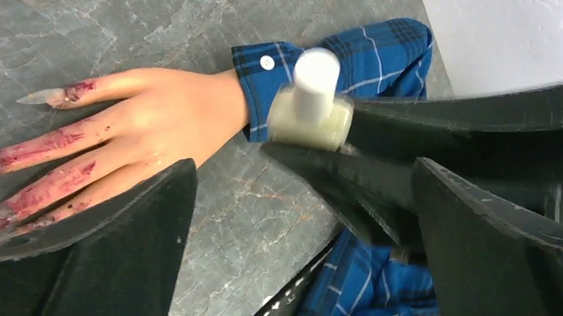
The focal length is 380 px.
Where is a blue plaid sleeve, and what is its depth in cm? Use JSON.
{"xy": [383, 49], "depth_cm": 45.3}
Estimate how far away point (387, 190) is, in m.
0.153
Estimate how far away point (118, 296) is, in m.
0.088
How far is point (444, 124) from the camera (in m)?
0.162
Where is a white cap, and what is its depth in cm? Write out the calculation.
Position in the image: (318, 64)
Edges: (293, 81), (335, 89)
Apparent size = √((335 − 293)² + (89 − 81)²) = 43 px
Actual size ≈ 1.5 cm
Depth = focal length × actual size / apparent size = 380 × 1.5 / 43 = 13.3 cm
